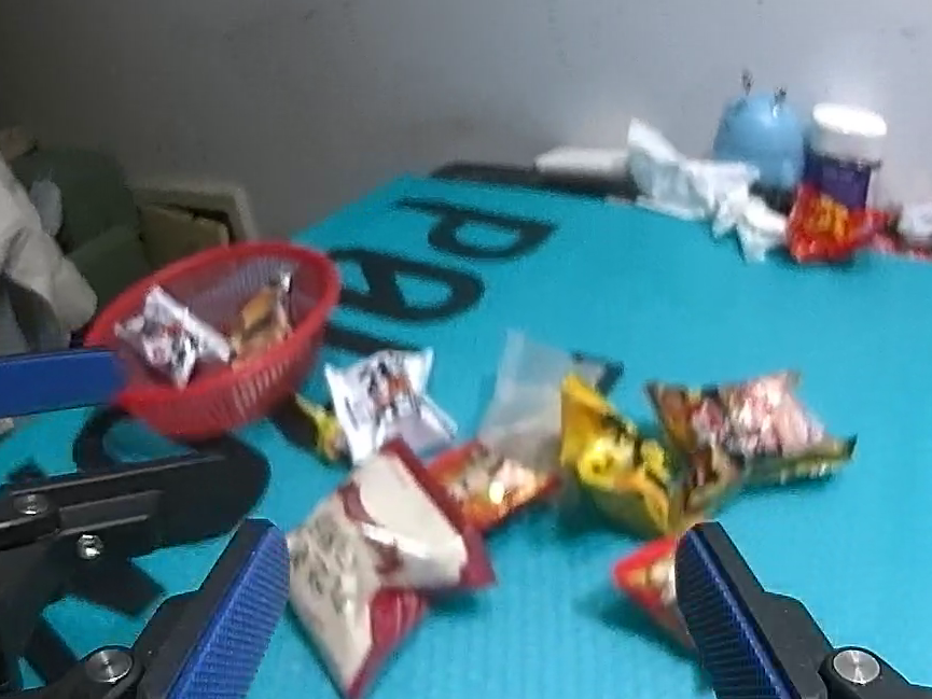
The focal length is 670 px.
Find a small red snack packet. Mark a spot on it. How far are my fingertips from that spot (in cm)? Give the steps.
Where the fingertips would meet: at (488, 537), depth ≈ 12.9 cm
Small red snack packet: at (386, 543), depth ≈ 25.1 cm
Ahead = object depth - fingertip depth = 25.1 - 12.9 = 12.2 cm
Right of the fingertips ≈ -3.9 cm
Down from the fingertips ≈ 3.7 cm
Straight-line distance = √(ahead² + right² + down²) = √(12.2² + (-3.9)² + 3.7²) = 13.3 cm
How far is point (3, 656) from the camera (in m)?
0.07
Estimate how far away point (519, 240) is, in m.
0.55
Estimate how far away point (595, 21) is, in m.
0.59
